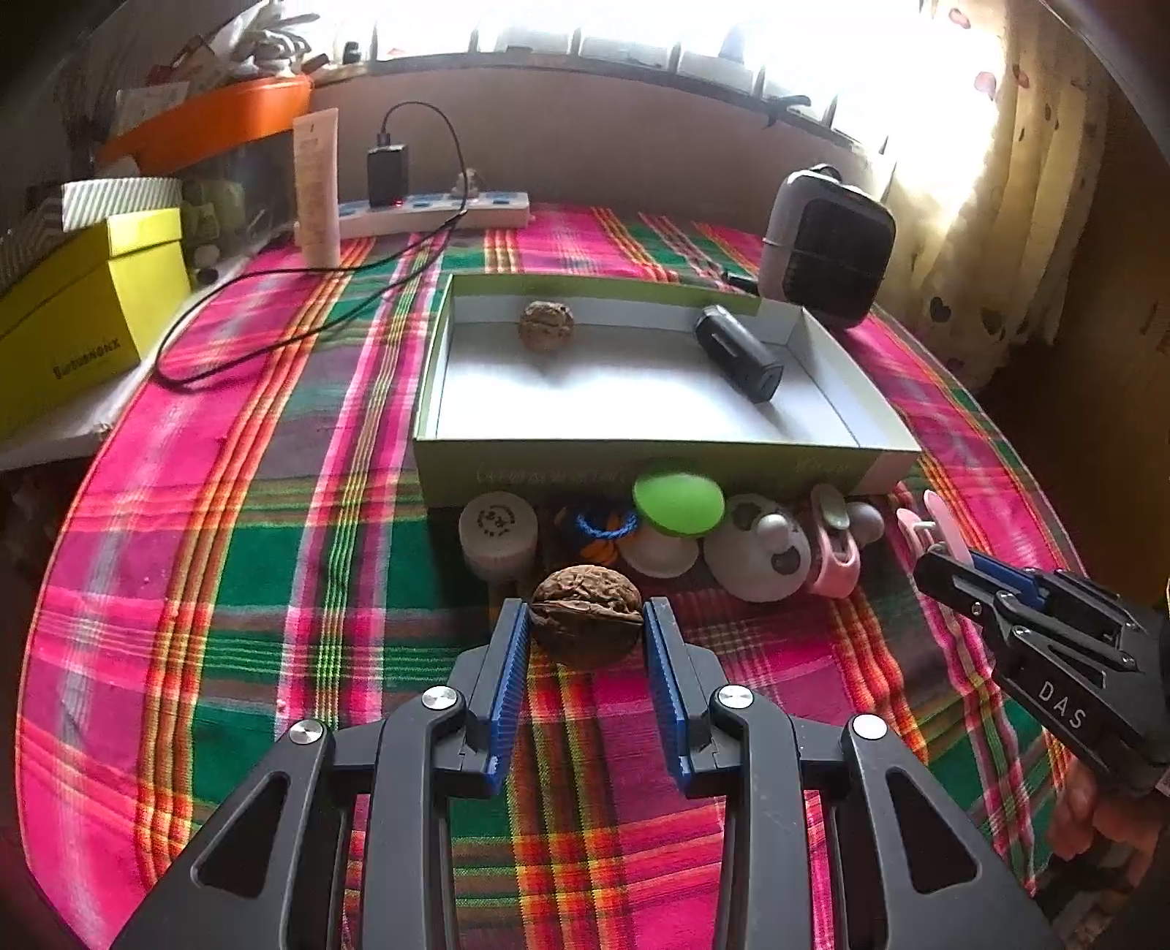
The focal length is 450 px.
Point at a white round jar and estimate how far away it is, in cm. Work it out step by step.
Pixel: (498, 530)
Edge pixels: (491, 492), (508, 582)
Apparent size = √((508 − 491)² + (582 − 492)²) = 92 px
Physical size ≈ 3.2 cm
Depth = focal length × physical size ÷ apparent size = 450 × 3.2 ÷ 92 = 15.7 cm
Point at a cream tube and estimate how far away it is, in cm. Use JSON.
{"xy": [316, 190], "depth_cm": 25.1}
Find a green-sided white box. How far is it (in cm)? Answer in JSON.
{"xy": [659, 468], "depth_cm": 15.9}
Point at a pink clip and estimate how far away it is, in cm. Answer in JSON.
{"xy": [834, 548], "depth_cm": 16.3}
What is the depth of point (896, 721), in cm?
13.3
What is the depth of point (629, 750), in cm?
12.4
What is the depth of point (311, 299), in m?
0.270
